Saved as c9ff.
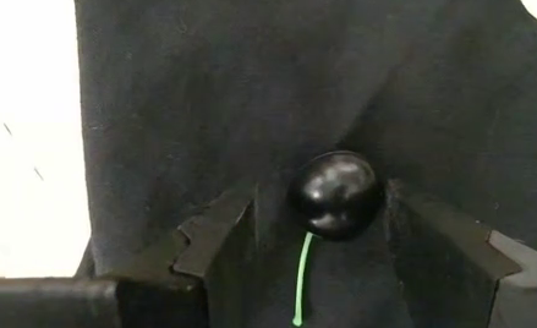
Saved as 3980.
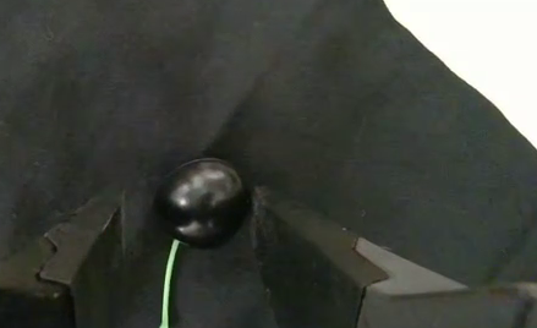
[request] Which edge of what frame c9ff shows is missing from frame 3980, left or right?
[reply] Left.
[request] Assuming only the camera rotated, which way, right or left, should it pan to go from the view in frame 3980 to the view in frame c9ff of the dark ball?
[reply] Left.
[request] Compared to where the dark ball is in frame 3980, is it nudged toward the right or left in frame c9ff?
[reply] Right.
